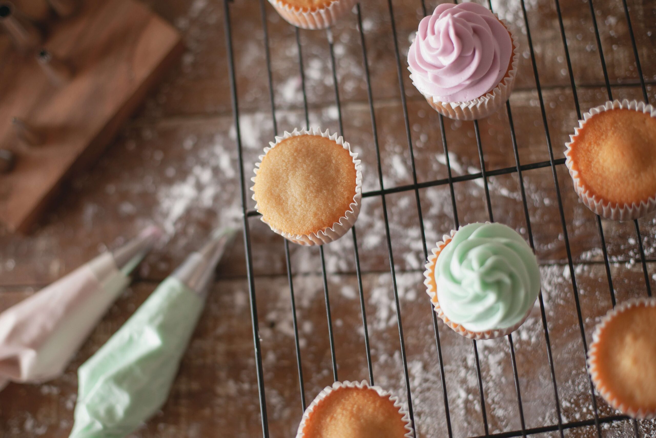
(1) For a 6 in opening, is the pink frosted cupcake at (463, 61) narrow enough?
A) No B) Yes
Solution: B
(2) For a 0.3 in opening, is the metal piping tip at (205, 261) narrow enough?
A) Yes B) No
Solution: B
(3) For a 2 in opening, is the cupcake at (309, 187) narrow enough?
A) No B) Yes
Solution: A
(4) For a 2.2 in opening, is the white paper cupcake liner at (346, 215) narrow enough?
A) No B) Yes
Solution: A
